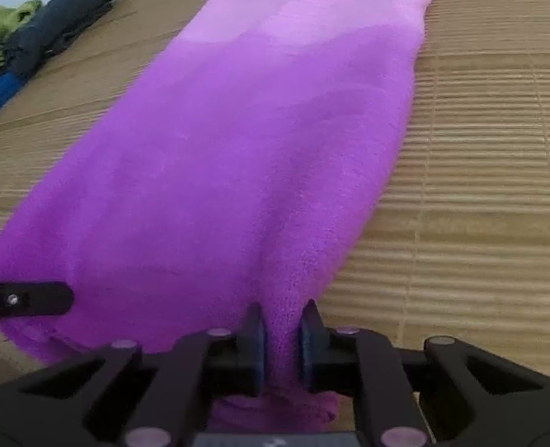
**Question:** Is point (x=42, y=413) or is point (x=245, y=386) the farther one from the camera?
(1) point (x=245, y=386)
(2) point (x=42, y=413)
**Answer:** 1

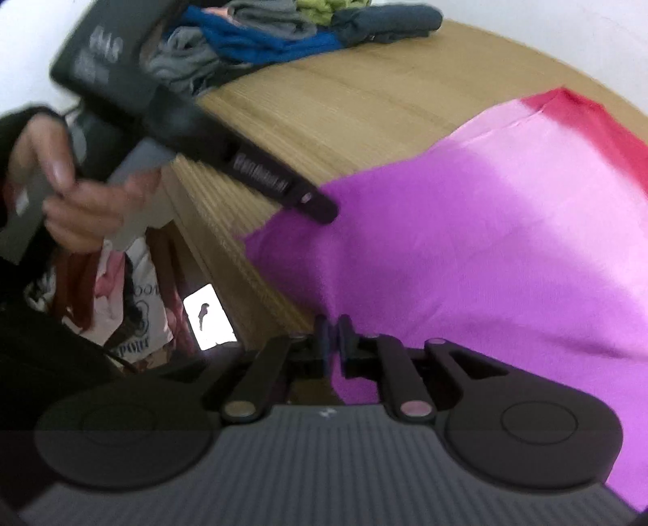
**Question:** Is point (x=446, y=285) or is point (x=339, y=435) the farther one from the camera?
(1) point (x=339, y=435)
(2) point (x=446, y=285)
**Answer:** 2

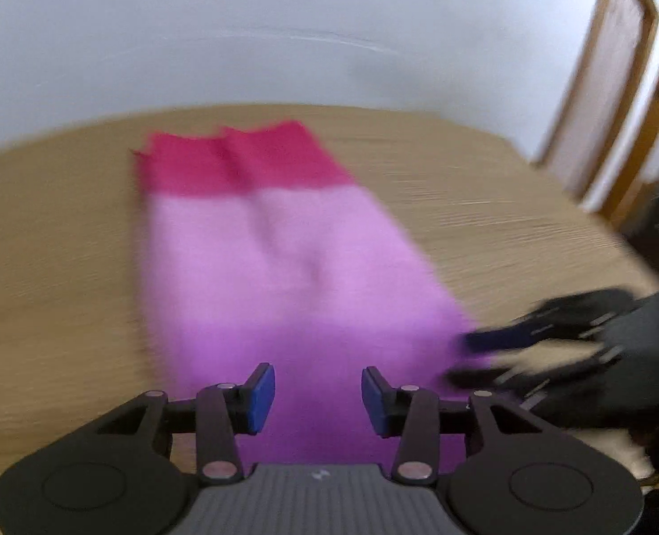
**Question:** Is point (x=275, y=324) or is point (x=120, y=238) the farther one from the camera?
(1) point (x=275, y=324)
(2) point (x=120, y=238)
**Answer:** 2

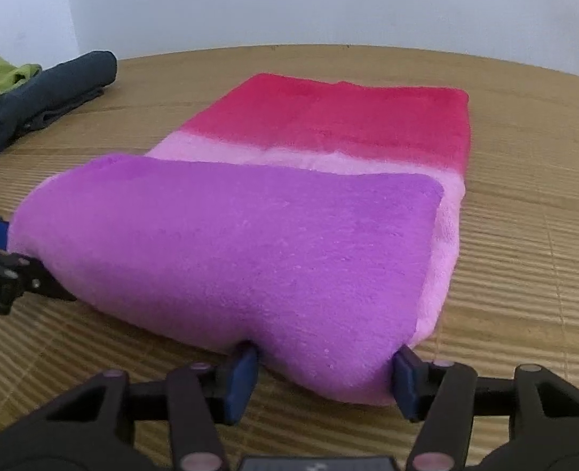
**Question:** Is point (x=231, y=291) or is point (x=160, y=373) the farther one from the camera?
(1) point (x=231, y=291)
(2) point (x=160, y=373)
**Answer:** 2

